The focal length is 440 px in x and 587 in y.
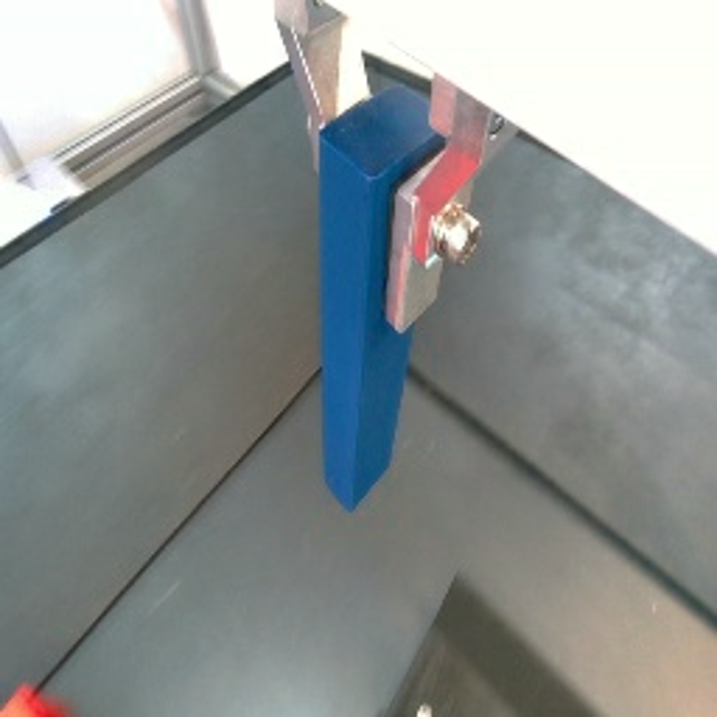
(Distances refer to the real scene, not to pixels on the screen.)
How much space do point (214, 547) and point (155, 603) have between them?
5.7cm

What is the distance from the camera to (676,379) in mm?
355

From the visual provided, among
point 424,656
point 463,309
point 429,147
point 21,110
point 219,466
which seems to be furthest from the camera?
point 21,110

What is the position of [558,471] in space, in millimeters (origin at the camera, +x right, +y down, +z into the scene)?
(189, 75, 395)

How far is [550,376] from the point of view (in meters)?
0.400

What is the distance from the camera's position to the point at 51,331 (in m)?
0.341

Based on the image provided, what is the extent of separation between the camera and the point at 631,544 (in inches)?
14.47

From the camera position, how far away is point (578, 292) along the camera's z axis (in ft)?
1.281

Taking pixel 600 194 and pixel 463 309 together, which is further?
pixel 463 309

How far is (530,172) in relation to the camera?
41.1 centimetres

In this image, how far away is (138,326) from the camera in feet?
1.228

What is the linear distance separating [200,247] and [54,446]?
6.74 inches

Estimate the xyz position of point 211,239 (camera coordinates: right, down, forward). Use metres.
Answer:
(-0.129, -0.085, 0.408)

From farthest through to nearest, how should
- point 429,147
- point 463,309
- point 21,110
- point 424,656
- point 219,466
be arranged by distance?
1. point 21,110
2. point 463,309
3. point 219,466
4. point 424,656
5. point 429,147

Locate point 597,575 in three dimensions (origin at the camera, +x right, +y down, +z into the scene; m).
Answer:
(0.209, 0.136, 0.367)

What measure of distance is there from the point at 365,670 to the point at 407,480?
0.130 meters

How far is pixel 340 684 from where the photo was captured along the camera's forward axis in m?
0.334

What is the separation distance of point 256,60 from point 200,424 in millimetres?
589

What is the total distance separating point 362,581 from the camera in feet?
1.219

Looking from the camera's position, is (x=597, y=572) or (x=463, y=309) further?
(x=463, y=309)

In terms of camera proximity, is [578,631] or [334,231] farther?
[578,631]

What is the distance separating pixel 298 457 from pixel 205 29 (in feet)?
2.328

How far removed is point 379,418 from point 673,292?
1.008 ft
